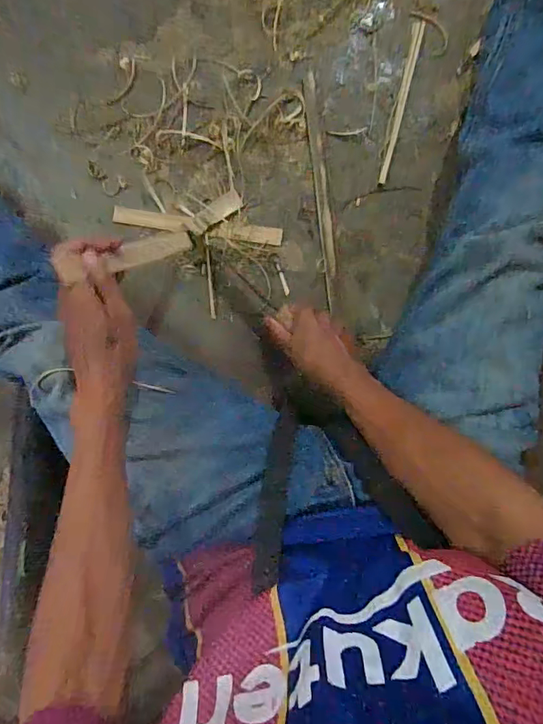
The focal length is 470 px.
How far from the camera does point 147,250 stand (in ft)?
2.11

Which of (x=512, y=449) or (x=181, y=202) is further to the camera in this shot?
(x=181, y=202)

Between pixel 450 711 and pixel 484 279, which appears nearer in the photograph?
pixel 450 711

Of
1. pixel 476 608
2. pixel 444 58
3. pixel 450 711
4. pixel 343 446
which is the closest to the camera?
pixel 450 711

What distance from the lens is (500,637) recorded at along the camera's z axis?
0.24 meters

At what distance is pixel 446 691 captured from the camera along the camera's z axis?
234 millimetres

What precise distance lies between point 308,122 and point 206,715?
65.2cm

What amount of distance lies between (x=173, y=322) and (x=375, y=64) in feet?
1.48

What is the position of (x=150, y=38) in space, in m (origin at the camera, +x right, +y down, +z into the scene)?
(-0.170, -0.455, 0.641)

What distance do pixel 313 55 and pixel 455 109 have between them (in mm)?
207

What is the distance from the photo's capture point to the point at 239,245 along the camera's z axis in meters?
0.65

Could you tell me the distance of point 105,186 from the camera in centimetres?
65.4

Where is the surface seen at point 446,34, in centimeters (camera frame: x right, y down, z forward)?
(23.8, -44.6, 62.7)

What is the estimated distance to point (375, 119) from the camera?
2.077 ft

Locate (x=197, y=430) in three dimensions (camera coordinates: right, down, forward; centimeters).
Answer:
(-7.6, 6.9, 47.7)

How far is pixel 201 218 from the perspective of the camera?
2.130ft

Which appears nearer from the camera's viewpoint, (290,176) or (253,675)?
(253,675)

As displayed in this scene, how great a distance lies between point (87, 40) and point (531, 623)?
2.631ft

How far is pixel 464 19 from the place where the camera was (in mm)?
625

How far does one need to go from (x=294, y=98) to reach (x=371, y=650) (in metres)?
0.64

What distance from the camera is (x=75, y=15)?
0.64 metres

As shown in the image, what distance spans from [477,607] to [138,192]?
0.62 metres

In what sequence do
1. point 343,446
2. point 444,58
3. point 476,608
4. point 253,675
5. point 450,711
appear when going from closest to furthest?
point 450,711 < point 476,608 < point 253,675 < point 343,446 < point 444,58
